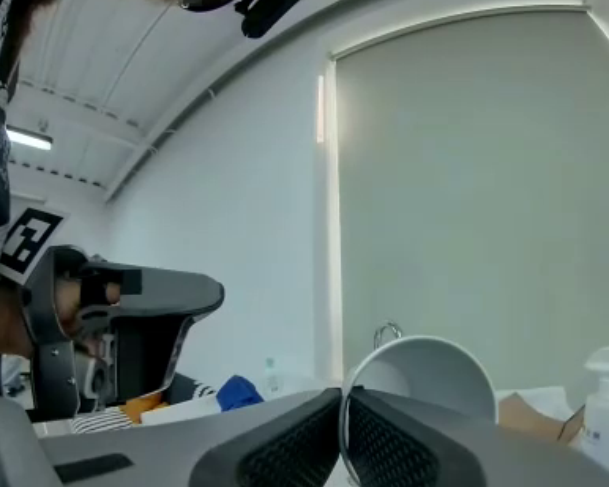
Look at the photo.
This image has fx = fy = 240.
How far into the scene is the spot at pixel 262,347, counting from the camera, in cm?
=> 92.2 centimeters
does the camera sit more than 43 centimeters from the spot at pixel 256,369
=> Yes
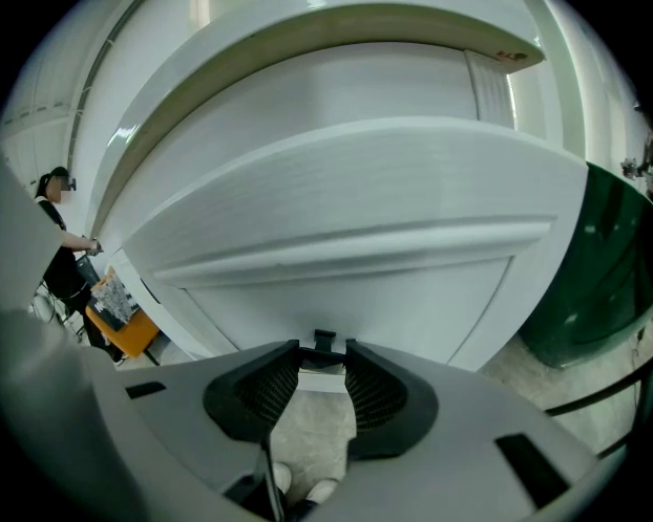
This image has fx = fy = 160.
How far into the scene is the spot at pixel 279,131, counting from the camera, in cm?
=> 10.5 centimeters
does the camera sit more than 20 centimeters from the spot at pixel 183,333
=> Yes
